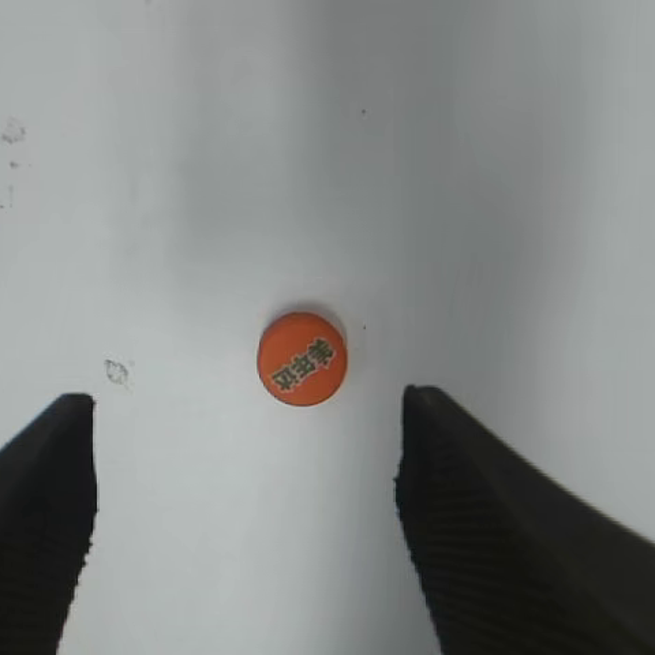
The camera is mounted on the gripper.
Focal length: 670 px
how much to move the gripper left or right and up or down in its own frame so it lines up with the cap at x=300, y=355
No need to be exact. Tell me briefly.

Shift 2 centimeters to the right and 3 centimeters down.

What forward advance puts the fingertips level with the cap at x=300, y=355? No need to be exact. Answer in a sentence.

Along where the gripper points, the separation between its tips and the cap at x=300, y=355 is 9 centimeters.

